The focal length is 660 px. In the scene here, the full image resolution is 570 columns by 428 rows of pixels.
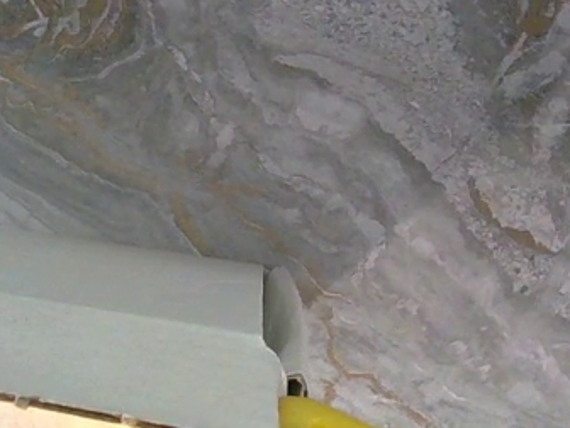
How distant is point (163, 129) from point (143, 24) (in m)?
0.039

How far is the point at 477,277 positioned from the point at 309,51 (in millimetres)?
99

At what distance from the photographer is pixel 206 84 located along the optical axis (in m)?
0.234

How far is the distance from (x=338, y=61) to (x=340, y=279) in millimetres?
77

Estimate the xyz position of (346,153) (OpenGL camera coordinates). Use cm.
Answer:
(2.2, 2.2, -23.5)

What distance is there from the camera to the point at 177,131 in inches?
9.16

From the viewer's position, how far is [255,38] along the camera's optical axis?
0.235 metres

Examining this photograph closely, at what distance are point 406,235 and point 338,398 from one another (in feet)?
0.200

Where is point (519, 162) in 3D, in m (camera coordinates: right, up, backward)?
(0.083, 0.019, -0.237)

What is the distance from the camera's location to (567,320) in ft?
0.773

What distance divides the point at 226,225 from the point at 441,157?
8.0 centimetres

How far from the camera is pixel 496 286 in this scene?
235mm

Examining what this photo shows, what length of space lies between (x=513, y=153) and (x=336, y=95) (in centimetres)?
6.6

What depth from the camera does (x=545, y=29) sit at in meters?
0.239

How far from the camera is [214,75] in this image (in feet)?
0.767

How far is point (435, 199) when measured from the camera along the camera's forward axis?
235mm

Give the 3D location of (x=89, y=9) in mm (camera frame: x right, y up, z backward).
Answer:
(-70, 74, -233)

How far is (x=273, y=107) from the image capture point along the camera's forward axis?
0.234 m
